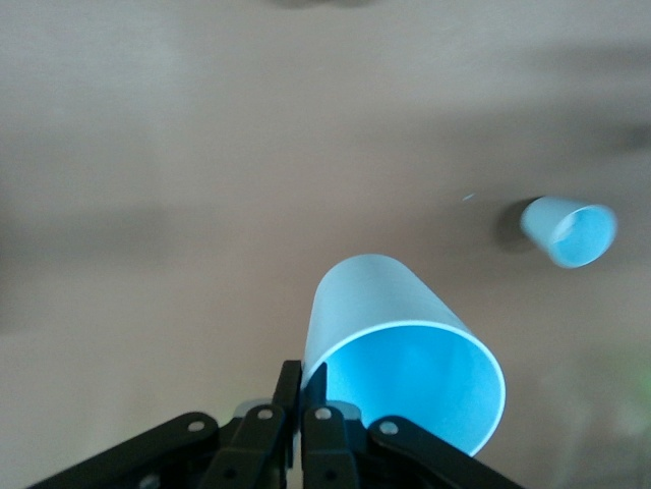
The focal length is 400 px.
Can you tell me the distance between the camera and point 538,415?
2.279ft

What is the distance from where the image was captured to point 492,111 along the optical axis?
0.477 meters

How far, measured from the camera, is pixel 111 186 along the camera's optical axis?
0.465 metres

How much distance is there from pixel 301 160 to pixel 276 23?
0.484 feet

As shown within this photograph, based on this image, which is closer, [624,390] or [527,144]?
[527,144]

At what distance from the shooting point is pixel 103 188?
0.465 m

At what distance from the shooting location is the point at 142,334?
0.547 m

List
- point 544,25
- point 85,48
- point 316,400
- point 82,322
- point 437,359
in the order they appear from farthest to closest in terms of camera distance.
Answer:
point 82,322, point 544,25, point 85,48, point 437,359, point 316,400

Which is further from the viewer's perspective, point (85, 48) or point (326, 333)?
point (85, 48)

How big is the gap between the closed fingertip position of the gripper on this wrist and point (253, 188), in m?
0.357

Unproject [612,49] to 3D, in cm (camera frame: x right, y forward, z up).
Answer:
(33.7, 46.3, 23.6)

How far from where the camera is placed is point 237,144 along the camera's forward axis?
18.17 inches

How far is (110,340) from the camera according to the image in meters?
0.546

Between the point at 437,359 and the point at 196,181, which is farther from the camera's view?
the point at 196,181

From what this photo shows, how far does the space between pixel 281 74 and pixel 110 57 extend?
0.180 m

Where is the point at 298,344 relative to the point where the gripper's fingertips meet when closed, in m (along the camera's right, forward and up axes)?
(-0.034, 0.417, -0.079)

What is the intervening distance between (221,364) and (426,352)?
455mm

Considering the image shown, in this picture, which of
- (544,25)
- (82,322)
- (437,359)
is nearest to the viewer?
(437,359)

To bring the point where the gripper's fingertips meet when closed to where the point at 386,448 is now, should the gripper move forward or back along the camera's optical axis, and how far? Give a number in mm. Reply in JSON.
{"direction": "back", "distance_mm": 61}

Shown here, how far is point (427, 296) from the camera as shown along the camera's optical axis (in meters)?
0.154

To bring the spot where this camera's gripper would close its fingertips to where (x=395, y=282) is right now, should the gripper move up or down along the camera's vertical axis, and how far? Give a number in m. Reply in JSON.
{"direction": "up", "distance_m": 0.048}

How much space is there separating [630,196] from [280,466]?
0.622 metres

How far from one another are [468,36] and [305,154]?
0.227 m

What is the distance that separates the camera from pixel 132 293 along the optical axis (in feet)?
1.713

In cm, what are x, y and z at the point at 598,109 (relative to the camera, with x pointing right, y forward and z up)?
(33.8, 49.0, 17.5)

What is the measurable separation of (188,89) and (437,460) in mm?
446

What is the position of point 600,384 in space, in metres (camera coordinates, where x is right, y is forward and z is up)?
(0.474, 0.680, -0.236)
